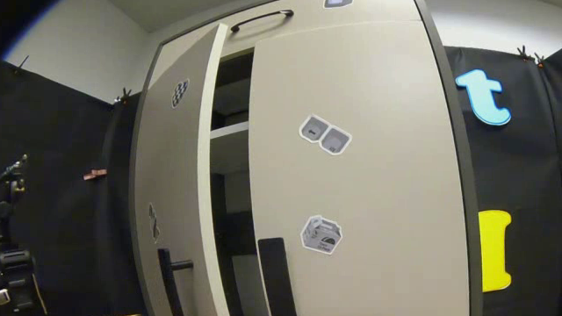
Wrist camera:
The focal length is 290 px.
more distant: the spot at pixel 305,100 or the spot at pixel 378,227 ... the spot at pixel 305,100
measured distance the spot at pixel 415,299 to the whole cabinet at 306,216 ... 16 centimeters
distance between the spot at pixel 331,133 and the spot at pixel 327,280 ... 19 centimeters
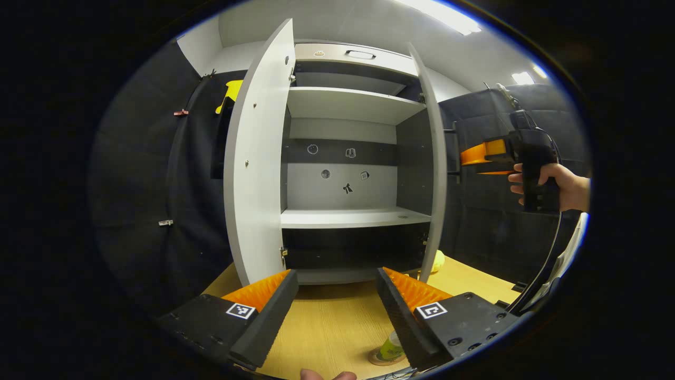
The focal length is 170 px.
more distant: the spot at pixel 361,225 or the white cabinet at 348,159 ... the white cabinet at 348,159
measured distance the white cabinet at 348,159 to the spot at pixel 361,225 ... 39 centimeters
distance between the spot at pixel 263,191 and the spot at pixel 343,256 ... 46 centimeters
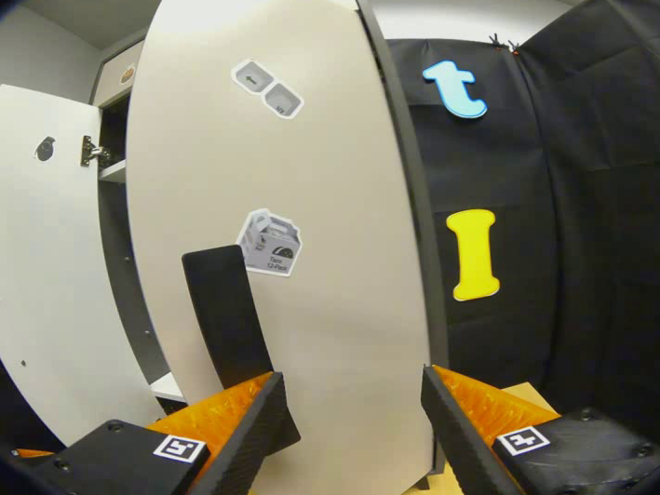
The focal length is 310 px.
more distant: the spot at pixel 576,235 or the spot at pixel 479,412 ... the spot at pixel 576,235
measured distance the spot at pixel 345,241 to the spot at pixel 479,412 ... 22 centimeters
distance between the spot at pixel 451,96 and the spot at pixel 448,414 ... 107 centimeters
